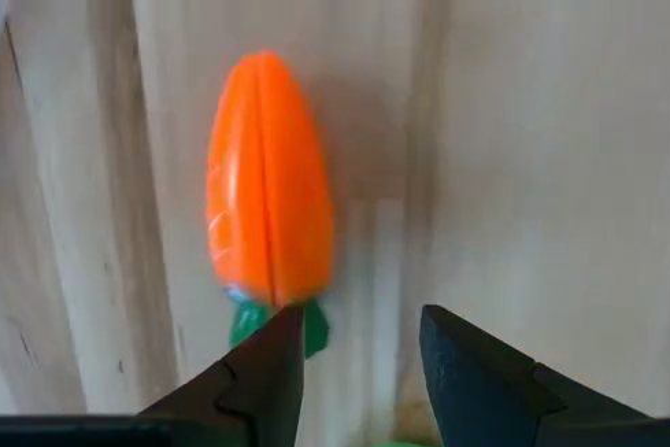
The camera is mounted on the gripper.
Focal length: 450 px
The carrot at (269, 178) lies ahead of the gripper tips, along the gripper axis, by 1.7 cm.
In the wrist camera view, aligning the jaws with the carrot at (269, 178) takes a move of 2.6 cm left and 3.4 cm up.
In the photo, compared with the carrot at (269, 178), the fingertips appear lower.
